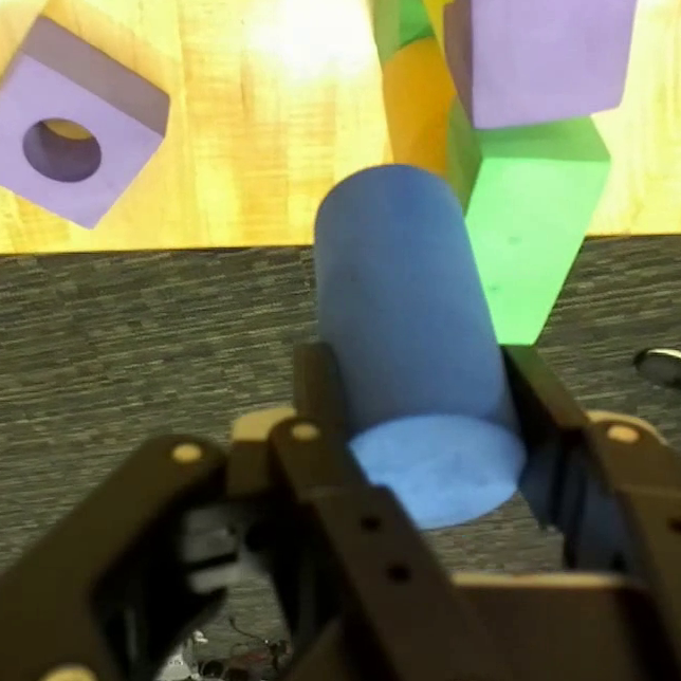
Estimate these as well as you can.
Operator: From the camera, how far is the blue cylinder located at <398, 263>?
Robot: 16.9 centimeters
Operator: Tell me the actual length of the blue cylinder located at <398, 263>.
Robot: 8.7 centimeters
